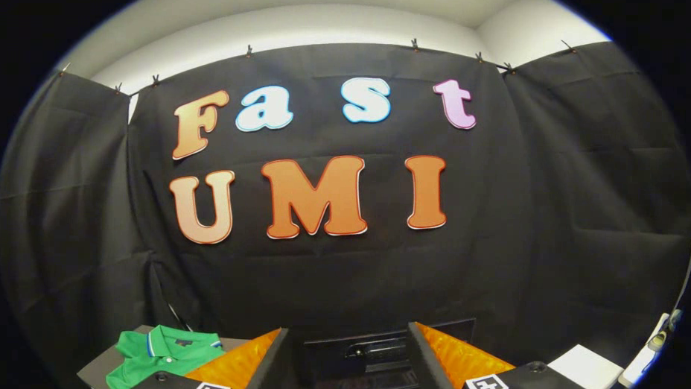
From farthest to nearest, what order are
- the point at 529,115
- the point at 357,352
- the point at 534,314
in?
the point at 529,115 → the point at 534,314 → the point at 357,352

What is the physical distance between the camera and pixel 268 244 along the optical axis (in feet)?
2.96

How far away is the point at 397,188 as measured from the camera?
90.8 centimetres

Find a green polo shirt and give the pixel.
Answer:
(161, 358)

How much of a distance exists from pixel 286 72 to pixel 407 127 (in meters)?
0.61

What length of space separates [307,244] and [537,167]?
1109mm

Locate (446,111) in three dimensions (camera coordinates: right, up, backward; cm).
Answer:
(43.2, 43.5, -95.4)

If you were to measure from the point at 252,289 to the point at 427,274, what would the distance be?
0.74 meters

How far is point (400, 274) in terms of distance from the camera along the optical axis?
890mm

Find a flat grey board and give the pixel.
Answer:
(98, 376)

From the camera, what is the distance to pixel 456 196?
912 mm

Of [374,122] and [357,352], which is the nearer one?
[357,352]

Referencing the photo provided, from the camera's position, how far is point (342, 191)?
90.3 centimetres

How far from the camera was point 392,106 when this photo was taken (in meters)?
0.94

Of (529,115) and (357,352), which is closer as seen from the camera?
(357,352)

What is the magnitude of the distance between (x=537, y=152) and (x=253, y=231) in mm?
1326

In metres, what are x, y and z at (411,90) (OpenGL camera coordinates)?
(0.281, 0.534, -0.958)

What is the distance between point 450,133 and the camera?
94.3cm

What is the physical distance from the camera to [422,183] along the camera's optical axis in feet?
2.98
